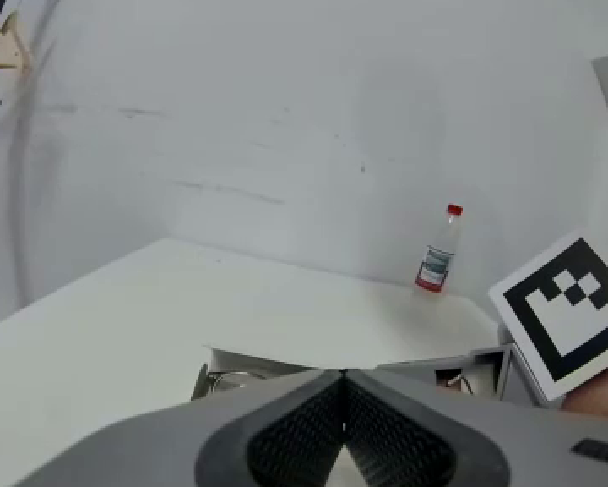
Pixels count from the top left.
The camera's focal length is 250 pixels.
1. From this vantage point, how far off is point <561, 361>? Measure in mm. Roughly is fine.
73mm.
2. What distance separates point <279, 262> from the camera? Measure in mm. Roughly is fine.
631mm.
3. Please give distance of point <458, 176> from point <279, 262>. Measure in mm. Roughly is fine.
505mm.
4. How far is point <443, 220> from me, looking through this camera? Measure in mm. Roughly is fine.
502mm.
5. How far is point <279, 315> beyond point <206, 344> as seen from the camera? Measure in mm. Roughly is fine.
102mm.
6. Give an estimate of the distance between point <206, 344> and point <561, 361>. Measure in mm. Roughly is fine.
343mm.
